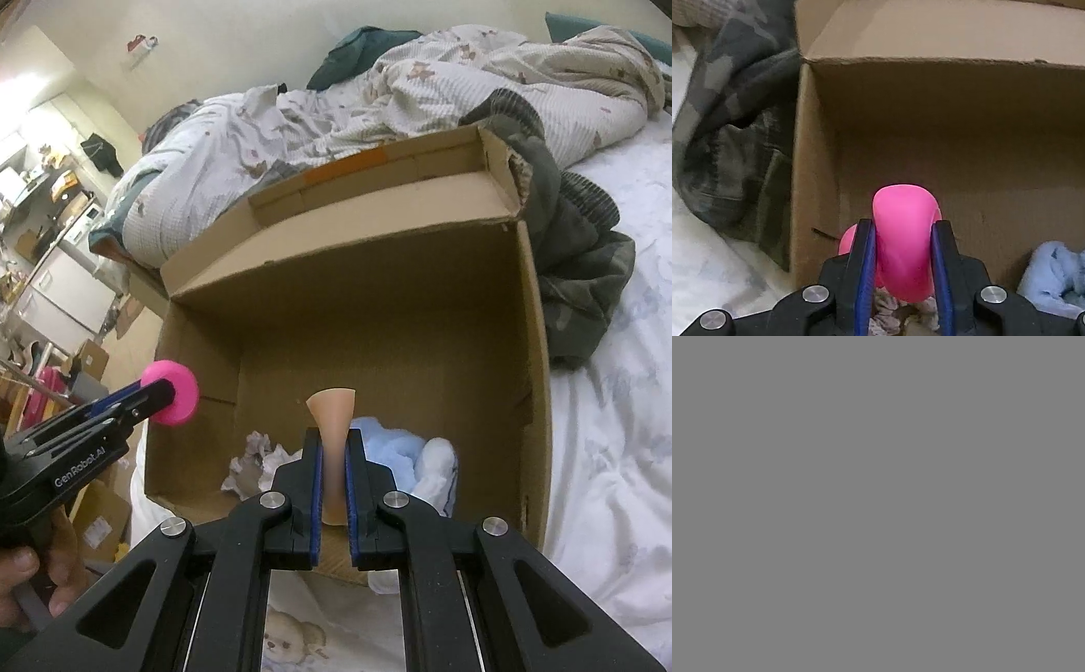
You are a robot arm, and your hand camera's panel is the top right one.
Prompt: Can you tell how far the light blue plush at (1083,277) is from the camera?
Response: The depth is 0.188 m.

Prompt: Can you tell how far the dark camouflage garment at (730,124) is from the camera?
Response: The depth is 0.252 m.

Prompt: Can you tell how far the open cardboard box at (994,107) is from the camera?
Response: The depth is 0.211 m.

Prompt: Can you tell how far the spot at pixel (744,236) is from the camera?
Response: The depth is 0.252 m.

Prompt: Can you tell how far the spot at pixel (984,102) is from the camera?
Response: The depth is 0.205 m.

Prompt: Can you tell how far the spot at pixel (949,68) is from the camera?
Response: The depth is 0.168 m.

